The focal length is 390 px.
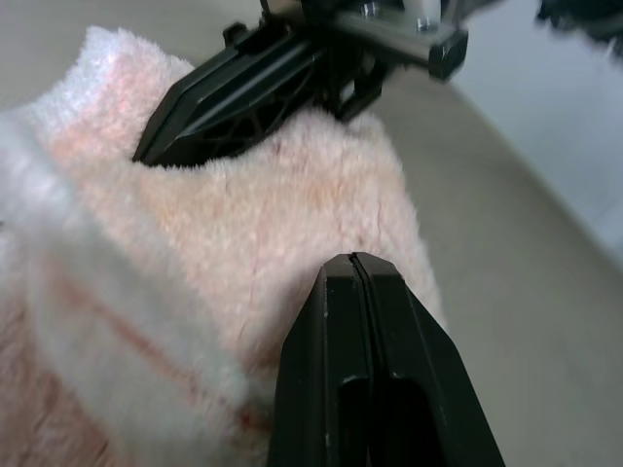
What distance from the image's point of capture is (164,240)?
87mm

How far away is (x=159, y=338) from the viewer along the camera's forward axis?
0.226 ft

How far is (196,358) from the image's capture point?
0.070 meters

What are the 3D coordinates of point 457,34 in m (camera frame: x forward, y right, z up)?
(0.110, 0.042, 0.058)

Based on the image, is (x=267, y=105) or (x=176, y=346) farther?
(x=267, y=105)

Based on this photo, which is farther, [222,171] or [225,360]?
[222,171]

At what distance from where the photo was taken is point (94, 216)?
80 millimetres

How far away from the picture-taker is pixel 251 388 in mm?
72

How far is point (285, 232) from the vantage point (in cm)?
10.3

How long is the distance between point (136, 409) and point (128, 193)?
0.172 ft

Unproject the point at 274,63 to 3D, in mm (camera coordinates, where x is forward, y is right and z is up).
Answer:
(125, -12, 56)

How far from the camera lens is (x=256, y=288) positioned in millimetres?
89

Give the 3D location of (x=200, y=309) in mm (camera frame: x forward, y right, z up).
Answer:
(80, -23, -15)

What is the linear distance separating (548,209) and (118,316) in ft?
0.651

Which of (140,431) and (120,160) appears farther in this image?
(120,160)

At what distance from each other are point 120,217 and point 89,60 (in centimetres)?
7.4

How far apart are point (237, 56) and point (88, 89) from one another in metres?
0.048

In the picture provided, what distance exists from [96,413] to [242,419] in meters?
0.024

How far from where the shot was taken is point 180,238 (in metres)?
0.090

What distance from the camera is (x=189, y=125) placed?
112 mm
